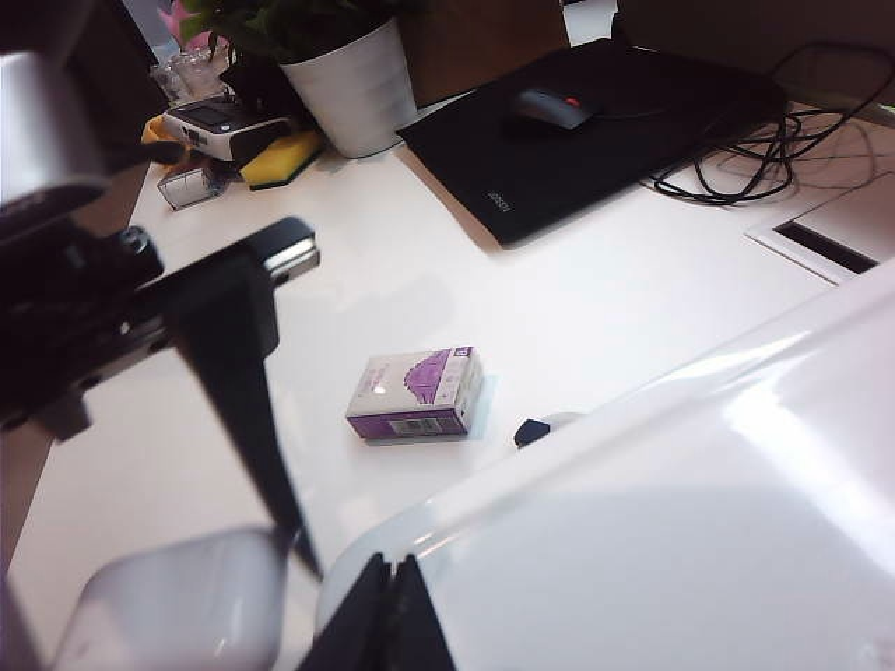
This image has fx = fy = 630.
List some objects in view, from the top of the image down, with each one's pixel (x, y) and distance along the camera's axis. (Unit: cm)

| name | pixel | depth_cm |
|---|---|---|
| green potted plant | [344, 59] | 76.8 |
| clear glass jar | [200, 74] | 112.5 |
| white plant pot | [358, 92] | 79.6 |
| black mouse pad | [656, 111] | 60.5 |
| black computer mouse | [565, 112] | 62.5 |
| white electronic device | [221, 129] | 91.3 |
| black cable | [789, 140] | 51.4 |
| yellow sponge | [284, 158] | 87.7 |
| purple and white box | [427, 393] | 38.3 |

